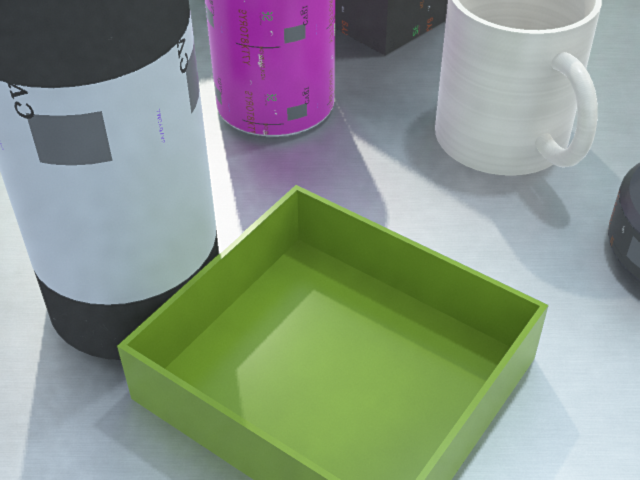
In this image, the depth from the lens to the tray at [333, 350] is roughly 17 inches.
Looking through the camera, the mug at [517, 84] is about 19 inches away.
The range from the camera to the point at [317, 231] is 18 inches.
